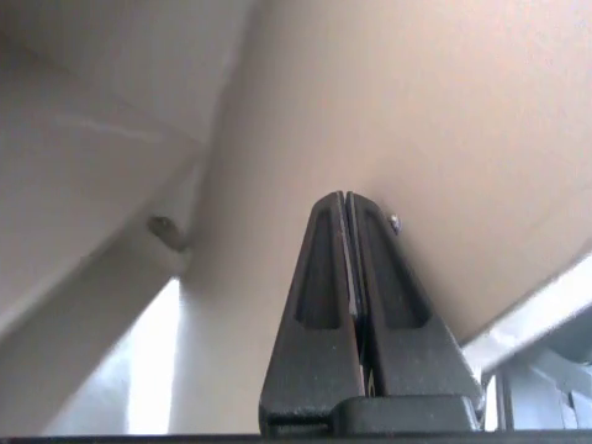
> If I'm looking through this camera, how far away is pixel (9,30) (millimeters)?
Maybe 412 mm.
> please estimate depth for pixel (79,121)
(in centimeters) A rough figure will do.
Roughly 39 cm.
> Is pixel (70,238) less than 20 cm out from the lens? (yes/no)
No
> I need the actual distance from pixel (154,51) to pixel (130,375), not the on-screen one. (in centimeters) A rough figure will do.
Somewhere around 47 cm.
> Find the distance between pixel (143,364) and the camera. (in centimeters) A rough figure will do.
61 cm or so.
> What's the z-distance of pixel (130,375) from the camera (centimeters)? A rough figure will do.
Around 61 cm.
